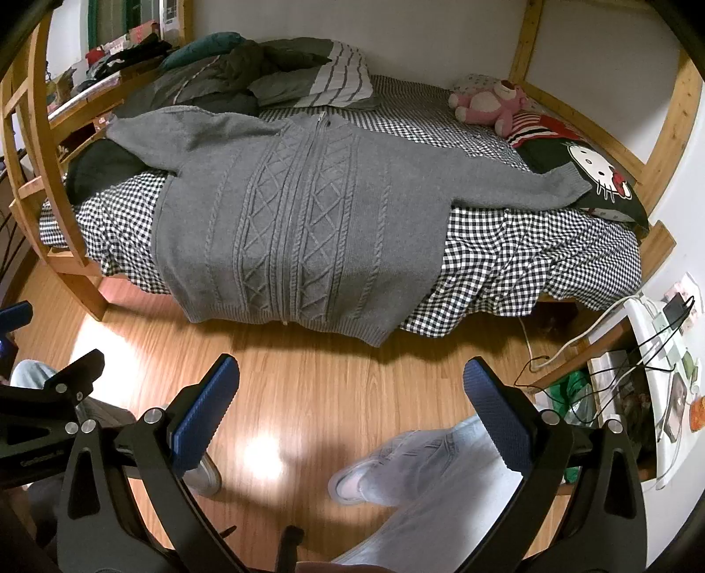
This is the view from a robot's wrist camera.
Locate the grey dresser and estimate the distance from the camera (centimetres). I can't spot any grey dresser.
pink plush toy visible? Yep.
Which is closer to where the photo was taken from, the spot at pixel x=323, y=65 or the spot at pixel x=276, y=115? Answer in a sentence. The spot at pixel x=276, y=115 is closer.
